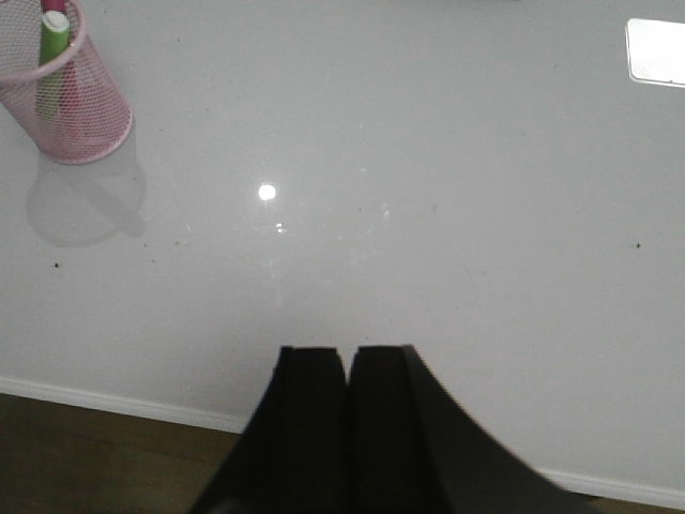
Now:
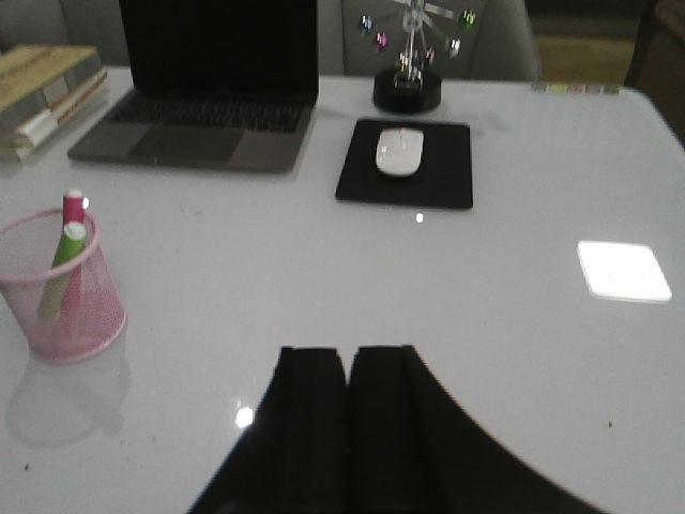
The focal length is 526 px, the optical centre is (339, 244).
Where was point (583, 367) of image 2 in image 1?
[618, 182]
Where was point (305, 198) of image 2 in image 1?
out of view
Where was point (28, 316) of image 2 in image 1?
[27, 116]
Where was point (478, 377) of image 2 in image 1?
[504, 190]
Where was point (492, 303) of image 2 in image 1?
[531, 108]
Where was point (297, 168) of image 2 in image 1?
out of view
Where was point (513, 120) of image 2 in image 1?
out of view
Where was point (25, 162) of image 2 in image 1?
out of view
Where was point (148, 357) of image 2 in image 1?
[161, 159]
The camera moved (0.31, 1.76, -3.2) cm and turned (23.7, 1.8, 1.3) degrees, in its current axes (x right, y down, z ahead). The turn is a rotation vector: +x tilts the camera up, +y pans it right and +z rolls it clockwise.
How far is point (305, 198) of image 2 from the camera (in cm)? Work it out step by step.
In image 1: out of view, so can't triangulate
Estimated depth ≈ 63.9 cm
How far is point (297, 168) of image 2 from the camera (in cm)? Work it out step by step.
In image 1: out of view, so can't triangulate
Estimated depth ≈ 69.4 cm
